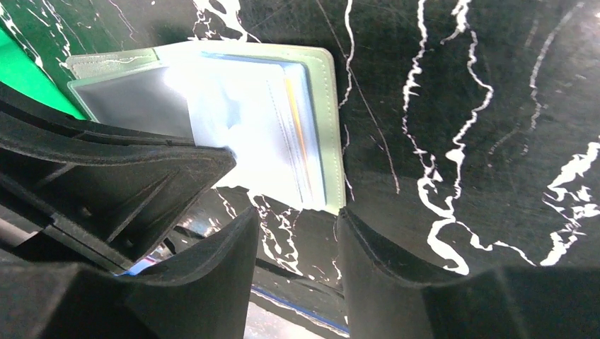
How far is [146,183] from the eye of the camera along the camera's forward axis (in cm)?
15.6

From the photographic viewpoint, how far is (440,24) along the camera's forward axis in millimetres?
103

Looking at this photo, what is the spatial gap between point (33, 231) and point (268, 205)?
144mm

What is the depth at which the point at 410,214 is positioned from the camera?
6.73 inches

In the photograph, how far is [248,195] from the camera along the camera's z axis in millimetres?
243

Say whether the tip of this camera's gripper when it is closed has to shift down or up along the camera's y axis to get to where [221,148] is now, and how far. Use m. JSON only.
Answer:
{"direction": "up", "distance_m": 0.032}

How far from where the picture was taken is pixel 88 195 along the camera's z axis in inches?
5.53

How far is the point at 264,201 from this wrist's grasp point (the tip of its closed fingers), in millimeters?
91

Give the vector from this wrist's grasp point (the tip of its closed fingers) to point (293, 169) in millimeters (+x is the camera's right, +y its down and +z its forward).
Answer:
(4, -20, 21)

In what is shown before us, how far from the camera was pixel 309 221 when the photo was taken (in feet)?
0.739

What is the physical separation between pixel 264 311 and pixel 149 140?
36.0cm

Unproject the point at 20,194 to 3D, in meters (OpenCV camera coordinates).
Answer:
(-0.104, 0.008, 0.113)

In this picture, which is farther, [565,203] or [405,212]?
[405,212]

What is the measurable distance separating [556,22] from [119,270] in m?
0.202

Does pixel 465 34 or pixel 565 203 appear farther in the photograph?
pixel 565 203

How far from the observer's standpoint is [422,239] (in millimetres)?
180

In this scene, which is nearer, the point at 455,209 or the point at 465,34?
the point at 465,34

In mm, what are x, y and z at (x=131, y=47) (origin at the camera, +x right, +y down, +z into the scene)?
(-106, -78, 190)

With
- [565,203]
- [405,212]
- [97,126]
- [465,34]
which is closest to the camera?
[465,34]

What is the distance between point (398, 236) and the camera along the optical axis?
0.189 m

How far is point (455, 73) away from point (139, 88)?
159 mm

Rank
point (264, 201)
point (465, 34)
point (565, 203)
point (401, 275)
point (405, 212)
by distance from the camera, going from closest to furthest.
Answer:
point (401, 275) < point (465, 34) < point (565, 203) < point (405, 212) < point (264, 201)

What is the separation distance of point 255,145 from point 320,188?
44 mm

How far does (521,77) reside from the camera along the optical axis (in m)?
0.102

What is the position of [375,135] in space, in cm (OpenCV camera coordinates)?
(3.6, -1.8, 14.7)

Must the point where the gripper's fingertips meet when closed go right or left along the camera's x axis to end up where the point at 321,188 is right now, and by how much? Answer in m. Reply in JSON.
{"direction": "right", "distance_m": 0.020}
